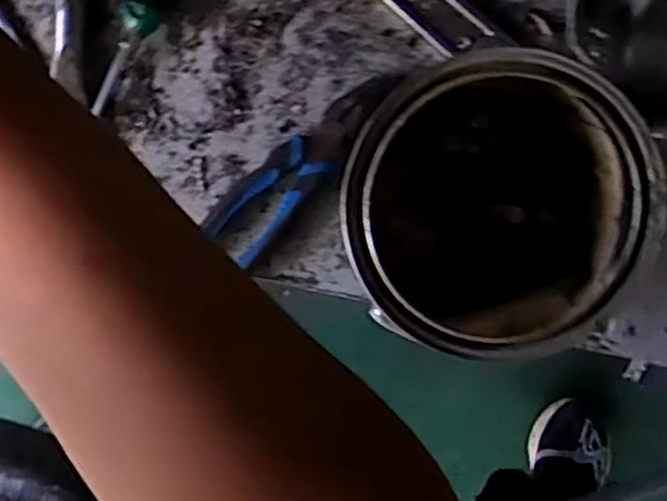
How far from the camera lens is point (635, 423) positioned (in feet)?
3.799

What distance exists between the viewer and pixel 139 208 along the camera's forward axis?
0.220 meters

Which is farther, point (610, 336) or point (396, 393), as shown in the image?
point (396, 393)

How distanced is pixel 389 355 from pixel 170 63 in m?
0.701

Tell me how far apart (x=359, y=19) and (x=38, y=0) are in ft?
0.756

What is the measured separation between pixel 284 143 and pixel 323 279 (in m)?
0.102

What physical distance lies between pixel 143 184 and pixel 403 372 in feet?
3.071

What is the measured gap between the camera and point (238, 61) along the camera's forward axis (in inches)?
20.62

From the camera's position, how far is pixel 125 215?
0.720 feet

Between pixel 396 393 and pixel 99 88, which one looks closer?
pixel 99 88

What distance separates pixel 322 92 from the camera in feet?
1.733

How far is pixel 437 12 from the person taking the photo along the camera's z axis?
20.38 inches

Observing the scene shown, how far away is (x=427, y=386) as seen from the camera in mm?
1092

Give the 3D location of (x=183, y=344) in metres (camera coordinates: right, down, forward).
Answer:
(-0.049, 0.031, 0.236)

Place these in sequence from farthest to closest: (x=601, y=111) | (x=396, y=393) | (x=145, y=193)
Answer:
(x=396, y=393)
(x=601, y=111)
(x=145, y=193)

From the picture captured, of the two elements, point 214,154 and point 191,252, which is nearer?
point 191,252

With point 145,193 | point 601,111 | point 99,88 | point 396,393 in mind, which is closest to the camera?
point 145,193

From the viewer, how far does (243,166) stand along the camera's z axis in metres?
0.531

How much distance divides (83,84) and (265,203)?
0.500 feet

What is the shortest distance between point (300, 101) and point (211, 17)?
0.087 meters

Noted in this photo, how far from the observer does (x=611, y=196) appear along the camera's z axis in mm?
445

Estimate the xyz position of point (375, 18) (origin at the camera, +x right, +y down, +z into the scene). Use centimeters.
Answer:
(2.9, -16.3, 52.4)

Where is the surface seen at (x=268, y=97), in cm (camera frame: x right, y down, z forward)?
(-4.7, -10.9, 52.8)
